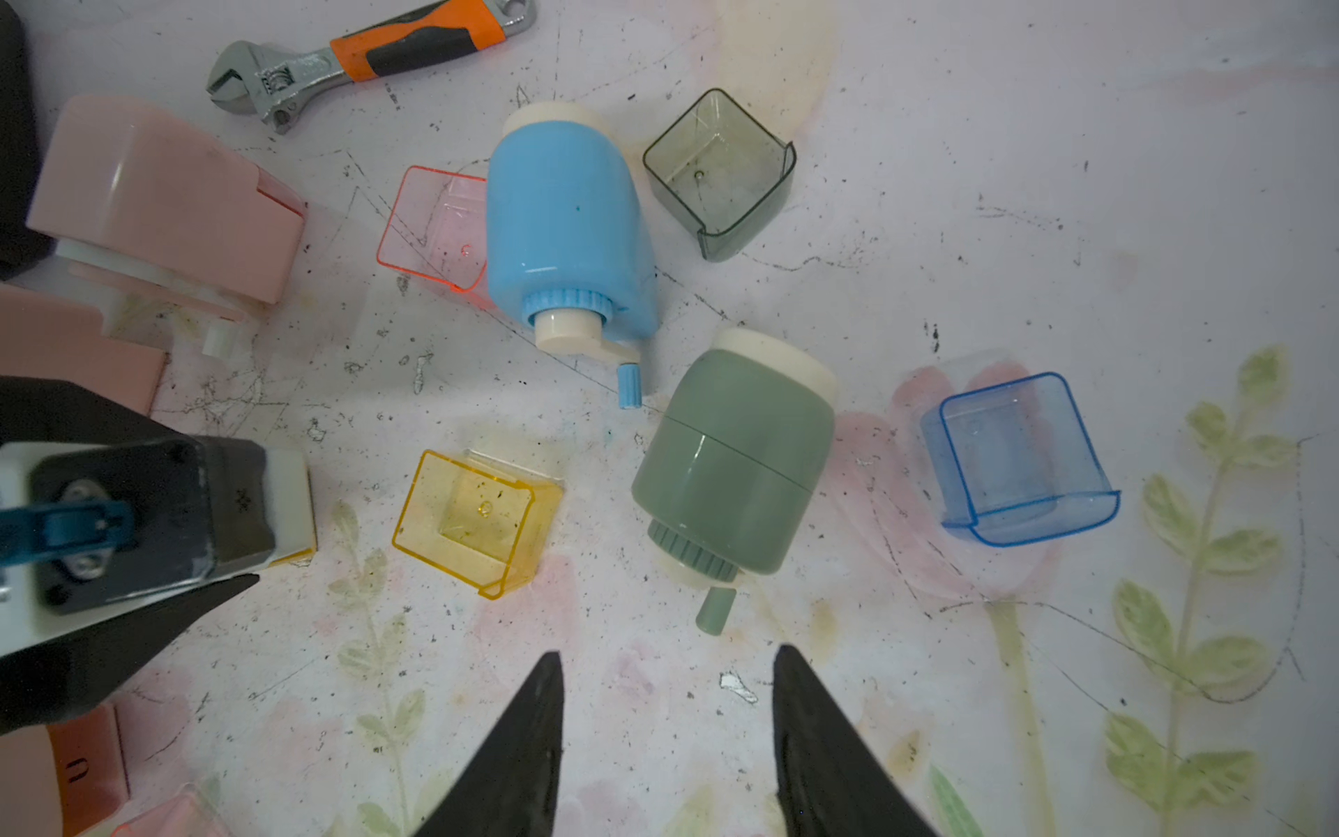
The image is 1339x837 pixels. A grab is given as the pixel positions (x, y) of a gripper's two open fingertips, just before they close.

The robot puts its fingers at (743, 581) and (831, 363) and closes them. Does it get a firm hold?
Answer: Yes

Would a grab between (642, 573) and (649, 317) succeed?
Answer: No

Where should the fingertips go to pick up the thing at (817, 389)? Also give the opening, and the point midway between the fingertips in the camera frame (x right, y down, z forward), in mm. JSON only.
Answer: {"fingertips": [[645, 399], [840, 498]], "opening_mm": 77, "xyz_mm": [28, 13, 172]}

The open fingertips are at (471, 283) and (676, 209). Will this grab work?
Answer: Yes

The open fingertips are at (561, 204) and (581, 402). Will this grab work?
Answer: No

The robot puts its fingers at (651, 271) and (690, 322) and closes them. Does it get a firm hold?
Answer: No

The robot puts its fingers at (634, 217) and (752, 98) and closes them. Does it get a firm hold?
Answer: No

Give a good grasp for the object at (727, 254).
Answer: [[685, 101], [808, 208]]

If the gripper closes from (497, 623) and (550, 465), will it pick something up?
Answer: Yes

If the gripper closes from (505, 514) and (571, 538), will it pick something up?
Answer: Yes

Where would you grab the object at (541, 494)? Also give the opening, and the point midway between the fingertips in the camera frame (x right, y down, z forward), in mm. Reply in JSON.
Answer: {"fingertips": [[472, 620], [539, 452]], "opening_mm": 82, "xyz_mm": [-77, 58, 231]}

